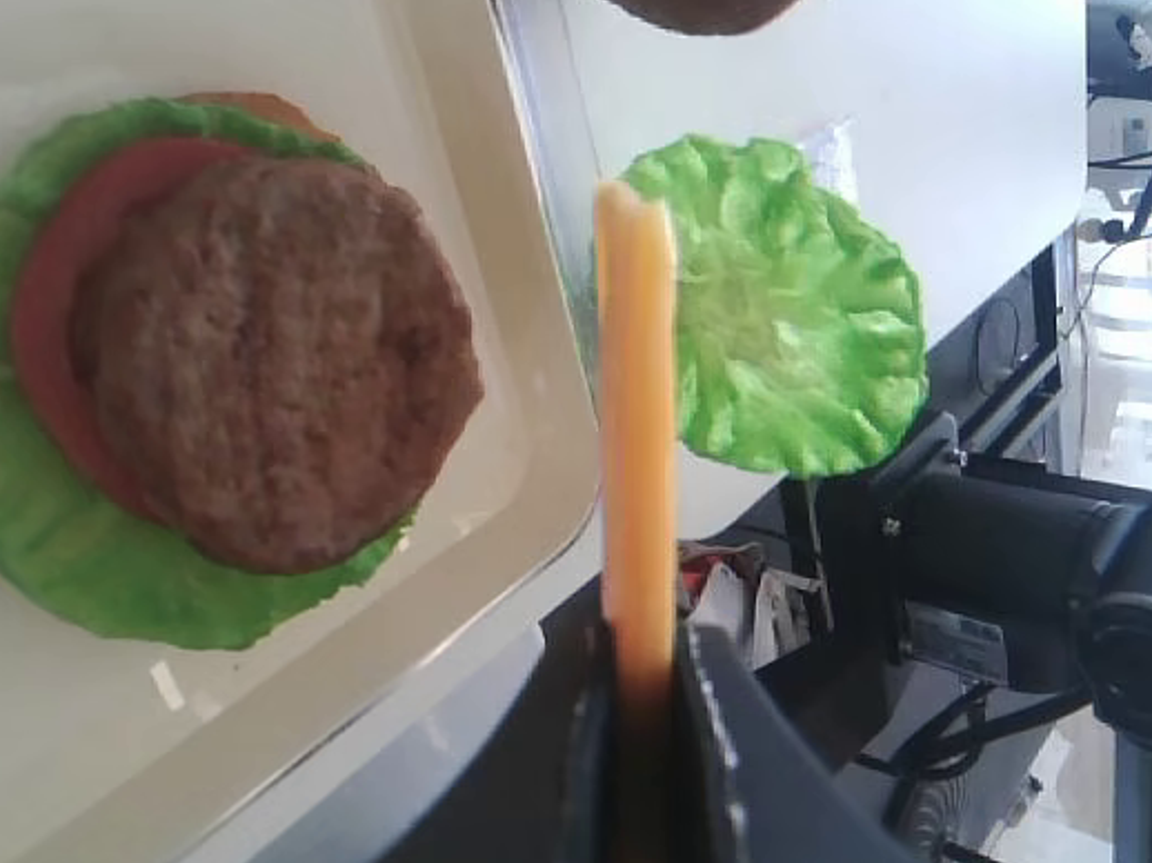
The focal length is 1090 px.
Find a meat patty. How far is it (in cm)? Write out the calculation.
Pixel: (281, 361)
Opposite edges: (173, 193), (394, 519)
Size in the image = sqrt((394 - 173)^2 + (519 - 193)^2) = 394 px
True size: about 8.7 cm
Depth = focal length * true size / size in the image = 1090 * 8.7 / 394 = 24.1 cm
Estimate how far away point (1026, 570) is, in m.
0.487
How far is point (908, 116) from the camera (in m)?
0.501
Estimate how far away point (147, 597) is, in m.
0.236
